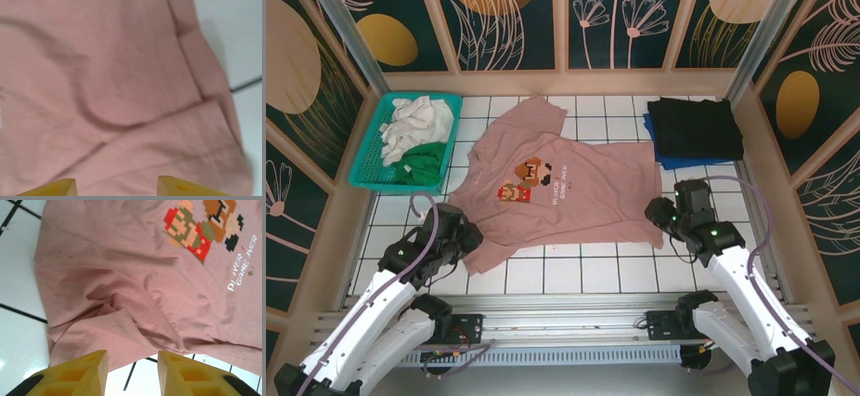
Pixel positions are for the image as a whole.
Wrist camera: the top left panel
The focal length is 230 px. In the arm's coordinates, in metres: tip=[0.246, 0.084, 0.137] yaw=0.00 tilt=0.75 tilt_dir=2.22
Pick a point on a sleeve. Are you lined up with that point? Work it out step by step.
Sleeve: pixel (199, 148)
Spot straight below the gripper: (187, 156)
Gap right in the picture ≈ 0.010 m
Gap up in the picture ≈ 0.007 m
Picture right, in the arm's axes = (cos(yaw), sin(yaw)) = (cos(0.00), sin(0.00)) = (1.000, 0.000)
Picture up, in the arm's axes = (-sin(yaw), cos(yaw)) = (0.000, 1.000)
Move = gap right · picture right + gap up · picture up = 0.010 · (1.000, 0.000) + 0.007 · (0.000, 1.000) = (0.010, 0.007) m
Target = tip + move = (0.246, 0.084) + (0.010, 0.007) = (0.256, 0.091) m
Length of the move = √(0.010² + 0.007²) = 0.012 m
Lined up (within 0.02 m)? 0.012 < 0.02, so yes
